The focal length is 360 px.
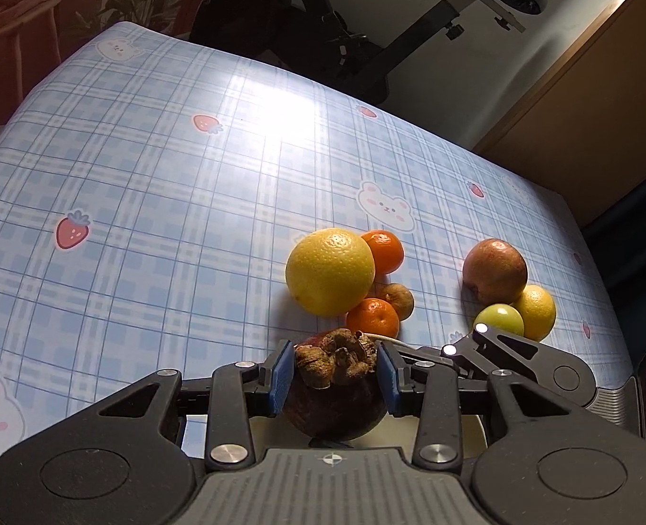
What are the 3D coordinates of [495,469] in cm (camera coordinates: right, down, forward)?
(3.1, 3.8, 5.1)

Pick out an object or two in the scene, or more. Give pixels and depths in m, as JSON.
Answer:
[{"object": "mangosteen", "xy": [336, 399], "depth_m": 0.145}]

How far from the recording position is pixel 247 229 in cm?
25.6

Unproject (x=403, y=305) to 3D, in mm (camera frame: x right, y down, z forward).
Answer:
(60, 32, 257)

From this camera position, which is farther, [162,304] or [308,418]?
[162,304]

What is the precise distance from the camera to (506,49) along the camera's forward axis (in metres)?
0.887

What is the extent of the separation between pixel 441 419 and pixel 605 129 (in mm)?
748

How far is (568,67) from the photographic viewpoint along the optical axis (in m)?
0.462

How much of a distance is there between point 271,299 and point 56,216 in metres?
0.164

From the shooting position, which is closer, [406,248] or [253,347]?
[253,347]

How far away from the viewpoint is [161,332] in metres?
0.193

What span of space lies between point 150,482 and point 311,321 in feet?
0.634

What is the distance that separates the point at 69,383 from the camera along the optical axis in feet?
0.497

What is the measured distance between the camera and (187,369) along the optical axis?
0.619ft

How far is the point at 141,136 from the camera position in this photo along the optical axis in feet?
0.838

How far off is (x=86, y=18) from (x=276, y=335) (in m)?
0.772

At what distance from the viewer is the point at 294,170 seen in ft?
1.016
